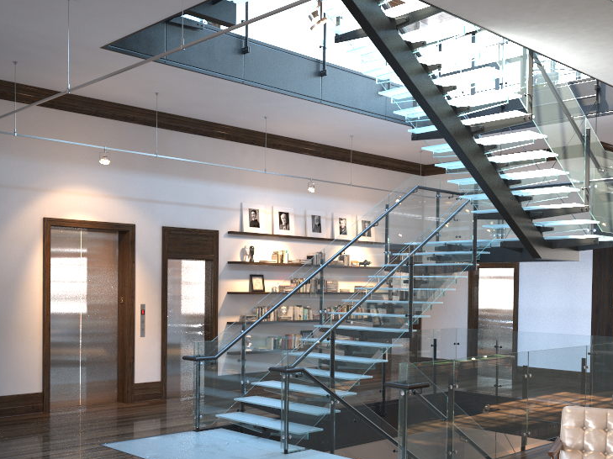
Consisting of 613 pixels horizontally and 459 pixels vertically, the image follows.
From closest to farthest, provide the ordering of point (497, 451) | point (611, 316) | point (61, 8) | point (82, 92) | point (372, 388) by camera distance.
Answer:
1. point (61, 8)
2. point (497, 451)
3. point (82, 92)
4. point (372, 388)
5. point (611, 316)

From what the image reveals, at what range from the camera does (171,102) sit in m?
10.8

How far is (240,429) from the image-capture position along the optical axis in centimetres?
947

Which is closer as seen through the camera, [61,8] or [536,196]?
[61,8]

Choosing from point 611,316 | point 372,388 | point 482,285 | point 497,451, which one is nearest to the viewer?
point 497,451

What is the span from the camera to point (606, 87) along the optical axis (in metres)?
11.6

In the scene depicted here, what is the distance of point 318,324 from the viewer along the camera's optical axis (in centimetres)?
1048

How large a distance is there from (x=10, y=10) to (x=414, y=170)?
1027 cm

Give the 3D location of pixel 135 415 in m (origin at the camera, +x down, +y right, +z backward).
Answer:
(2.53, -2.32, -9.86)

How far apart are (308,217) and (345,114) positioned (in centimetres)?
272

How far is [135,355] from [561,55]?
700cm

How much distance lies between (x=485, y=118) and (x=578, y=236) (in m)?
2.35

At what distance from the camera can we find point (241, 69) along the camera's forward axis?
9.80 metres

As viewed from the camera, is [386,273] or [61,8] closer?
[61,8]

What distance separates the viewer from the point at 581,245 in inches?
399

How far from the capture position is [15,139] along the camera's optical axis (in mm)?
9897

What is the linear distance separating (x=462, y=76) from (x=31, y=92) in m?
5.59

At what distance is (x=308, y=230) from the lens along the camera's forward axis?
1372 cm

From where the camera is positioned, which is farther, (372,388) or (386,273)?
(372,388)

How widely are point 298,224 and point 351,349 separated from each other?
5.20 meters

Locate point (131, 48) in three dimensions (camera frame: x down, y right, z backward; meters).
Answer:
(-2.05, -1.99, -8.62)

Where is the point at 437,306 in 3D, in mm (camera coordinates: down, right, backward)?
(1642, 2785, -15941)

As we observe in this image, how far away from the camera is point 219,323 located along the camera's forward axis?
40.1 feet
